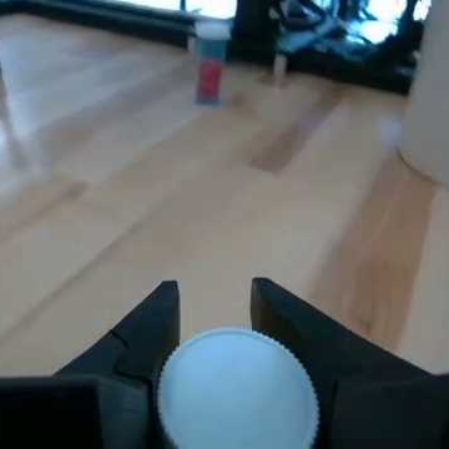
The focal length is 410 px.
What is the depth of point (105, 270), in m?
0.19
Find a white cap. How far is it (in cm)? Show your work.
Position in the image: (237, 397)
Edge pixels: (159, 388), (312, 388)
Size in the image = 312 − 159 = 153 px
Actual size ≈ 2.4 cm
Depth = focal length × actual size ÷ size in the image = 410 × 2.4 ÷ 153 = 6.4 cm
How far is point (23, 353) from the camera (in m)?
0.15
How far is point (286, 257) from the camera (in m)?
0.20
